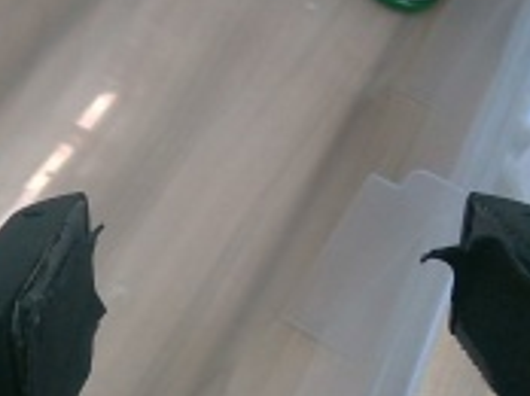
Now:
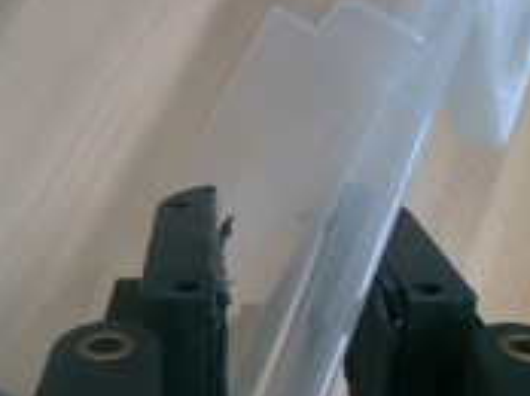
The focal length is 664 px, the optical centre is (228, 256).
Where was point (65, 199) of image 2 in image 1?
[208, 308]
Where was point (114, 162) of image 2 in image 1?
[243, 282]
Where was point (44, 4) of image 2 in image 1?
[194, 170]
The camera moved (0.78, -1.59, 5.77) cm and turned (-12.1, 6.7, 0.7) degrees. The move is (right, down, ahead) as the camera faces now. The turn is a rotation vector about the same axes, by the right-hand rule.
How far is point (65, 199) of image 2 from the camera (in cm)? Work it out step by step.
In image 1: (208, 308)
Lens distortion: small
Corrected for the turn = (208, 308) rotated by (12.1, -6.7, -0.7) degrees = (129, 168)
Disparity in x = 129 − 65 = 64 px
Pixels from centre = 129 − 228 = -99 px
Depth = (focal length × move right − pixels from centre × move ahead) / disparity = (664 × 0.78 − (-99) × 5.77) / 64 = (517.92 − (-571.23)) / 64 = 1089.15 / 64 = 17.0 cm
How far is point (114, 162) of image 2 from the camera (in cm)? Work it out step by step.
In image 1: (243, 282)
Lens distortion: small
Corrected for the turn = (243, 282) rotated by (12.1, -6.7, -0.7) degrees = (164, 141)
Disparity in x = 164 − 114 = 50 px
Pixels from centre = 164 − 228 = -64 px
Depth = (focal length × move right − pixels from centre × move ahead) / disparity = (664 × 0.78 − (-64) × 5.77) / 50 = (517.92 − (-369.28)) / 50 = 887.2 / 50 = 17.7 cm
